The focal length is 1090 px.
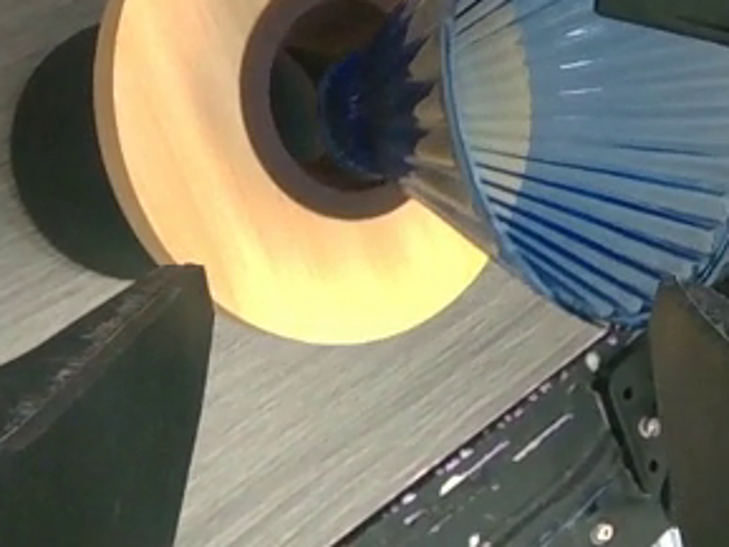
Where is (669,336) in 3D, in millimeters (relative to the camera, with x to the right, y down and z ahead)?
(38, 8, 136)

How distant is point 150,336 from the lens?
0.123 metres

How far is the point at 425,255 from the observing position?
277mm

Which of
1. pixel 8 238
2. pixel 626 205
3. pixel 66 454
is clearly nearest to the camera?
pixel 66 454

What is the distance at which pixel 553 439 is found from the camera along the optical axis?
501 millimetres

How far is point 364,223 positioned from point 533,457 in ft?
0.851

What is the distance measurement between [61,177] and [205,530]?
0.139 metres

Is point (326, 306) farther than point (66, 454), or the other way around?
point (326, 306)

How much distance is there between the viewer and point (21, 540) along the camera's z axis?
0.088 metres

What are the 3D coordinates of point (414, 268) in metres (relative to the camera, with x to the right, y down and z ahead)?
(0.013, -0.002, 0.275)

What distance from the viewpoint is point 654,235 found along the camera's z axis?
224 millimetres

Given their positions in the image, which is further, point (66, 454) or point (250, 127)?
point (250, 127)

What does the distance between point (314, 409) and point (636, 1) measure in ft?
0.805

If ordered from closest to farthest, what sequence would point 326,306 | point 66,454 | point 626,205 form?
point 66,454 → point 626,205 → point 326,306

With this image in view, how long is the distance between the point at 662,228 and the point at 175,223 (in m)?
0.104

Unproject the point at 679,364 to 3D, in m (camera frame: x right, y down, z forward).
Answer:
(0.038, 0.011, 0.132)

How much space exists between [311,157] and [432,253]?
42 mm

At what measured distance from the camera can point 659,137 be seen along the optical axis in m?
0.233

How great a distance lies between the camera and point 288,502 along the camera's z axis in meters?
0.424

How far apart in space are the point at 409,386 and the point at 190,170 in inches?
9.17

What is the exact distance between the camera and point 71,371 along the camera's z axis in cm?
10.6

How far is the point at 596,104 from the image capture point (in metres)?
0.239
